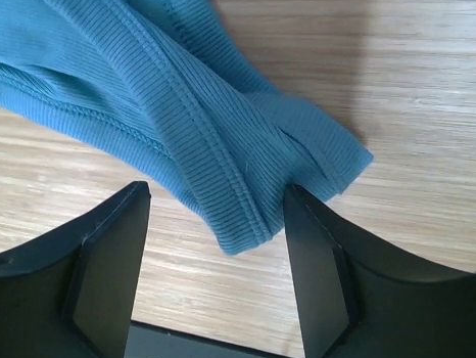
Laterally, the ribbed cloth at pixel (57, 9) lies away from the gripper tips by 5.7 centimeters left.
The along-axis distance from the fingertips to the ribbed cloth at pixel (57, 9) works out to 4.8 centimeters.
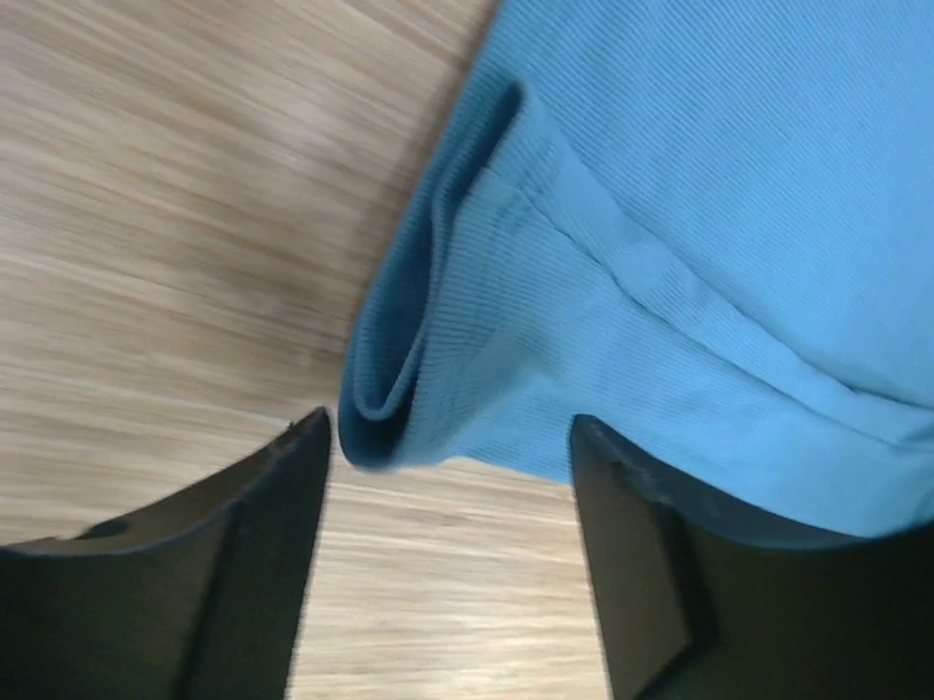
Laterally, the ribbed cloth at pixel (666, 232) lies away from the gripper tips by 6.8 centimeters right.
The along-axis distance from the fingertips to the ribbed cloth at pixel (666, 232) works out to 6.7 centimeters.
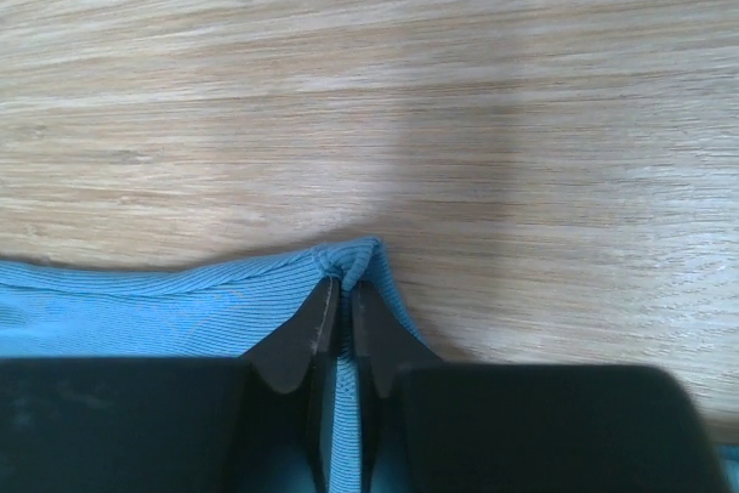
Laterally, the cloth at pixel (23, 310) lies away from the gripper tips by 15.9 centimeters left.
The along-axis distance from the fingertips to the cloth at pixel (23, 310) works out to 3.6 centimeters.
